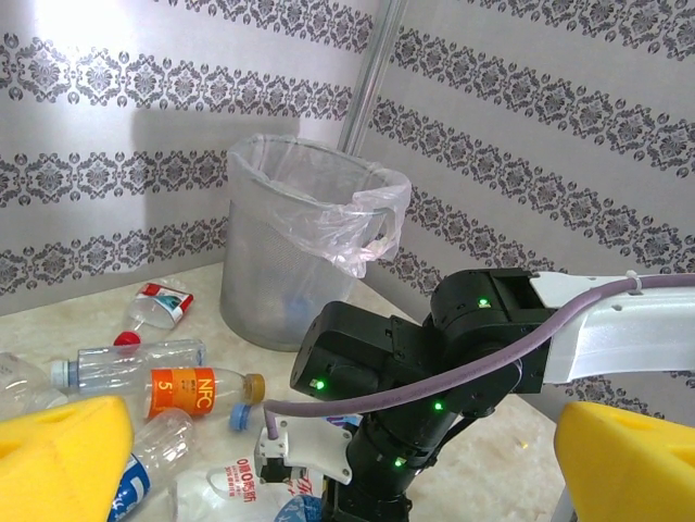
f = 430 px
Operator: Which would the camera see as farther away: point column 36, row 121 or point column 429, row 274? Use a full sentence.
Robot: In this photo, of point column 36, row 121 and point column 429, row 274, the more distant one is point column 429, row 274.
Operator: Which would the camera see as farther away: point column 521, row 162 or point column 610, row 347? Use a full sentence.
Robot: In this photo, of point column 521, row 162 and point column 610, row 347, the more distant one is point column 521, row 162.
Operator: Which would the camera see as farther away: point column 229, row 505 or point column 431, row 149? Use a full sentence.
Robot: In this photo, of point column 229, row 505 and point column 431, row 149, the more distant one is point column 431, row 149.
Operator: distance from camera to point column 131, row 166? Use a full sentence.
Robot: In this image, the depth of point column 131, row 166 is roughly 0.629 m.
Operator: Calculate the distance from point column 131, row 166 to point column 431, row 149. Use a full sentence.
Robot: Between point column 131, row 166 and point column 431, row 149, the distance is 0.540 m.
